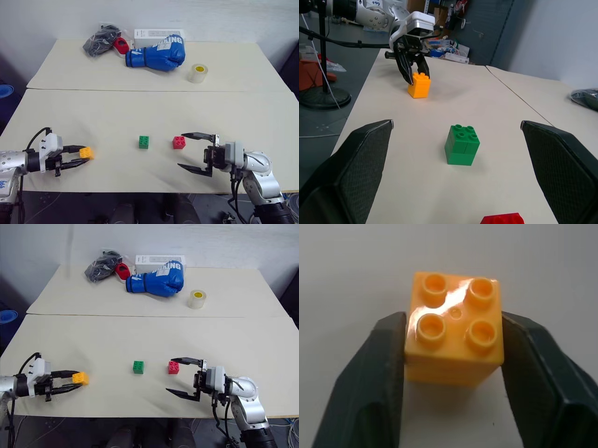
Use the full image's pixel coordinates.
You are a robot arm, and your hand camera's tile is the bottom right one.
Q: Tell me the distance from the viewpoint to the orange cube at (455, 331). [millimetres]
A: about 86 millimetres
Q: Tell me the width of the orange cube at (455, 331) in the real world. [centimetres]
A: about 3.1 centimetres
